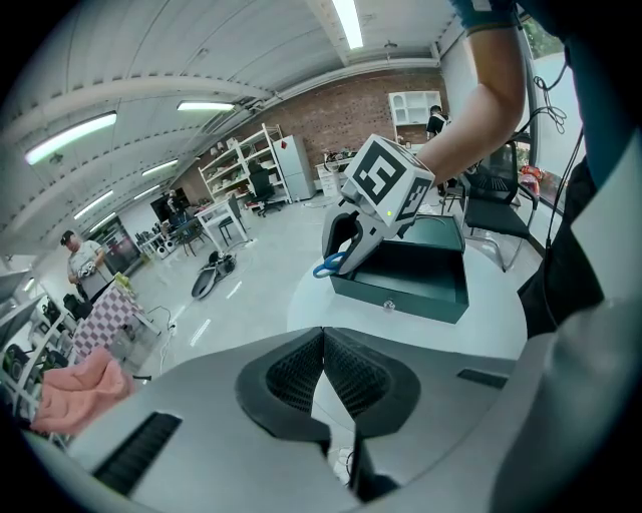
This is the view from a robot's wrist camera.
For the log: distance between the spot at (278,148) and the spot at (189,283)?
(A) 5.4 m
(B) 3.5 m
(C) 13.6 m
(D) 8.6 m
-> A
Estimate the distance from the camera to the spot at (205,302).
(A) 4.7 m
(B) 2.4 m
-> B
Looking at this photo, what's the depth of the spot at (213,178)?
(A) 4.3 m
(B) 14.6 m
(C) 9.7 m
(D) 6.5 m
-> D
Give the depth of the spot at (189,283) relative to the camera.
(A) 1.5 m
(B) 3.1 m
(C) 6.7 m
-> B
